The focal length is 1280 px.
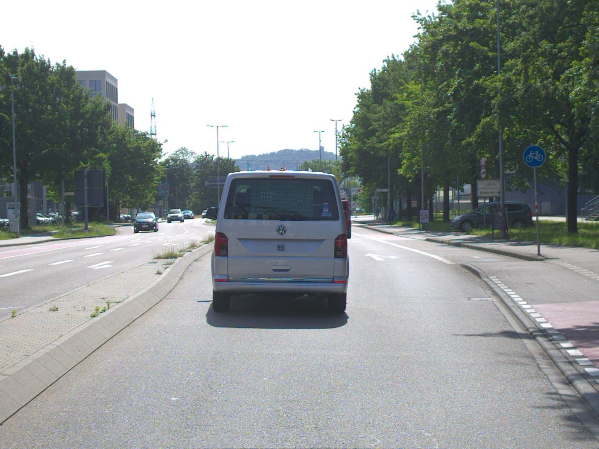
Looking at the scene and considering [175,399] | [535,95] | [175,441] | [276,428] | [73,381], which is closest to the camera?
[175,441]

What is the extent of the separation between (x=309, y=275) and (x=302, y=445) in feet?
26.5

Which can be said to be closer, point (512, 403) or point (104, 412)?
point (104, 412)

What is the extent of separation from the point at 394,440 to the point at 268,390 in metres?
2.27

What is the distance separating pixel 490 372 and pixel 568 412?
206cm

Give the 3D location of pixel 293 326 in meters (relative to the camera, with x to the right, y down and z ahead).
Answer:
(-0.08, 1.27, 16.01)

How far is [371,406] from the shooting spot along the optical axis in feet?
31.8

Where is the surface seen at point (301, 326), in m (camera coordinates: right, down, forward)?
(0.03, 1.27, 16.02)

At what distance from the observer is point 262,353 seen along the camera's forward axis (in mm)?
13202

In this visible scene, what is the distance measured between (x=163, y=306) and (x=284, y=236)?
2.89m

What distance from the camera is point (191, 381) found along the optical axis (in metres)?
10.9

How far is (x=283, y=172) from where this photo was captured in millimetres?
16567

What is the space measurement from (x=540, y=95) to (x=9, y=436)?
137ft

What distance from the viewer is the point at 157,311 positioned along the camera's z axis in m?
17.7

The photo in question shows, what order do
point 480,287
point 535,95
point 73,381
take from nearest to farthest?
1. point 73,381
2. point 480,287
3. point 535,95

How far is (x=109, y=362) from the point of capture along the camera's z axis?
1215cm

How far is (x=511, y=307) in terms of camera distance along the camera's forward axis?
64.8ft

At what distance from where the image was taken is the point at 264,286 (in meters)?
16.3

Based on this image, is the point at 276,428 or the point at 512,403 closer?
the point at 276,428

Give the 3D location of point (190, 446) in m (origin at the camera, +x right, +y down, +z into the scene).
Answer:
(-0.68, 1.39, 8.06)

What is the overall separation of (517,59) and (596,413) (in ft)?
154

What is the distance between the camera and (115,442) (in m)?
8.17

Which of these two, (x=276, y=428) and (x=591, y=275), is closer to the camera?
(x=276, y=428)
